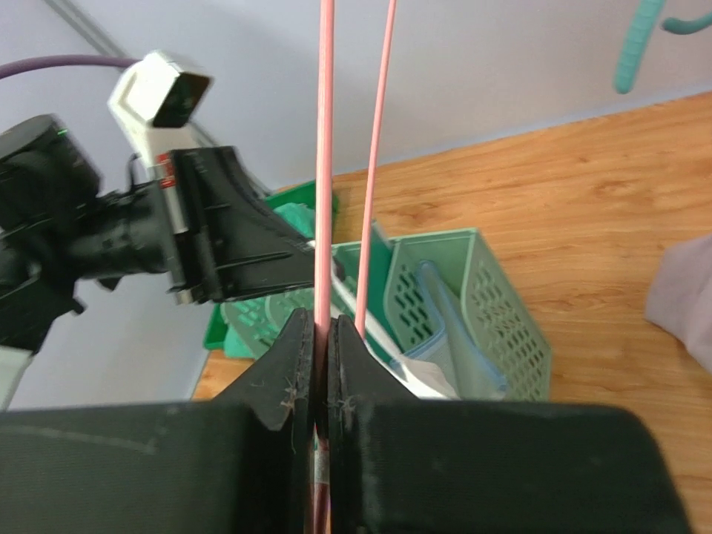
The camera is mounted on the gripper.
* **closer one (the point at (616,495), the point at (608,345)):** The point at (616,495).
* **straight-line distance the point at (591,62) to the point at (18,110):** 94 cm.
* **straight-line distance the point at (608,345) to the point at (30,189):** 62 cm.
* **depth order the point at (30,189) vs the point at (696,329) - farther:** The point at (696,329).
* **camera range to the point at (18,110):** 79 cm.
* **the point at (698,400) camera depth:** 53 cm.
